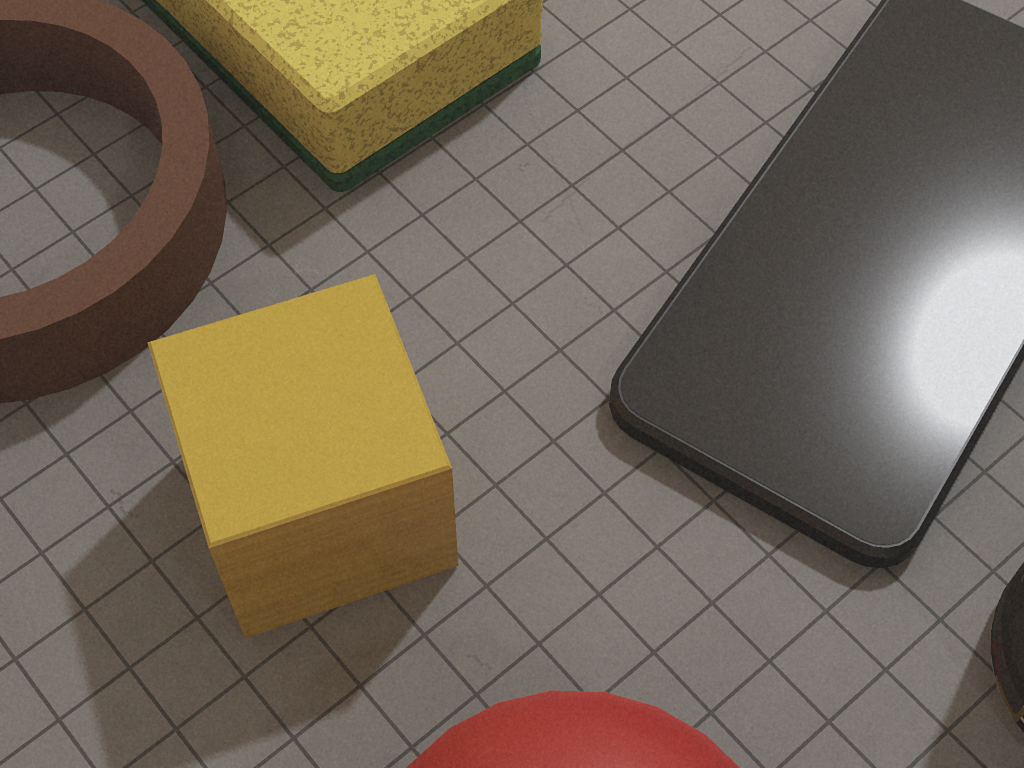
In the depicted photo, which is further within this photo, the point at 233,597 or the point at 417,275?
the point at 417,275

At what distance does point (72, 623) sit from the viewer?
0.982 feet

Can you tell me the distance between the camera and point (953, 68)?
36.1cm

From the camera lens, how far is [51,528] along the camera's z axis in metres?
0.31

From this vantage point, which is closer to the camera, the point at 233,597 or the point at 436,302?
the point at 233,597

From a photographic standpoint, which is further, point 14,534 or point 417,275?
point 417,275

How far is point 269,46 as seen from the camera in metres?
0.33

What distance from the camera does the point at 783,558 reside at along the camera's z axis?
307 millimetres

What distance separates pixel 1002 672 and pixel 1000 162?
0.400ft

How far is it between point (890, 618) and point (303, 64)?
0.17 meters

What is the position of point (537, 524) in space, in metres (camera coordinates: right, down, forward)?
(0.005, 0.028, 0.311)

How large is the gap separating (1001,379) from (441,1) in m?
0.15

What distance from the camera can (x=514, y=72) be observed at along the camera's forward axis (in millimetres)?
365

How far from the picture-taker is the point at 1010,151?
349 mm

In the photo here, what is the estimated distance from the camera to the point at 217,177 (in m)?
0.34

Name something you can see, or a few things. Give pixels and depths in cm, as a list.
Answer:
- cube [309, 453]: 26.9 cm

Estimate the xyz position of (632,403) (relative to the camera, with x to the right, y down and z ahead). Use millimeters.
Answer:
(25, 4, 315)

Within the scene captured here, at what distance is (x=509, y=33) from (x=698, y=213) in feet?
0.20
